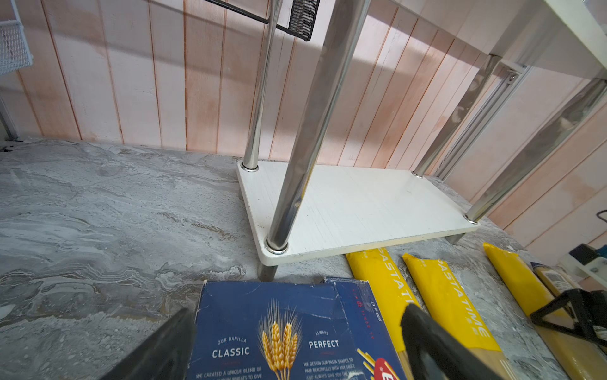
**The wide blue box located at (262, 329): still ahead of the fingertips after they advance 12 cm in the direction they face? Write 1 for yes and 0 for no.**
0

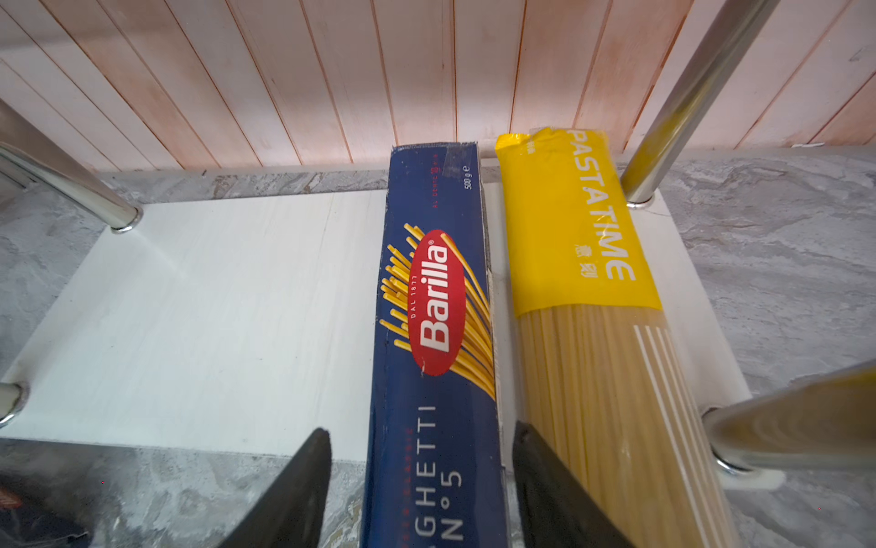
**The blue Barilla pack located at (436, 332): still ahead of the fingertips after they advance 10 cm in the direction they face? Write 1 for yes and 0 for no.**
0

